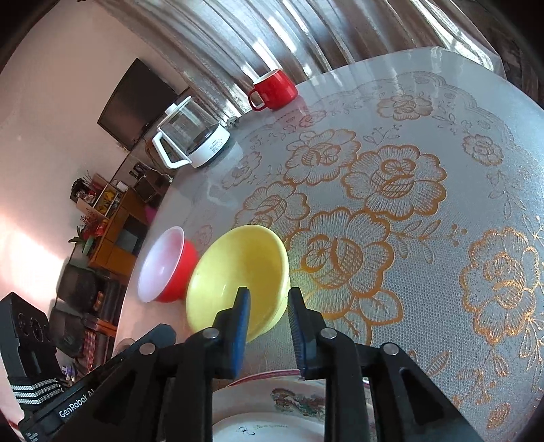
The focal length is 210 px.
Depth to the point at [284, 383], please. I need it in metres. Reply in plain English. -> Close to 0.1m.
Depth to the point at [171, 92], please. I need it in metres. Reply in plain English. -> Close to 1.3m.
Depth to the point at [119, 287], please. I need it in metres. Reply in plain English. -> Close to 2.0m.
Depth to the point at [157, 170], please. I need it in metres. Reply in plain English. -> Close to 2.0m.
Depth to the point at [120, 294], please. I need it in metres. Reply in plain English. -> Close to 2.0m.
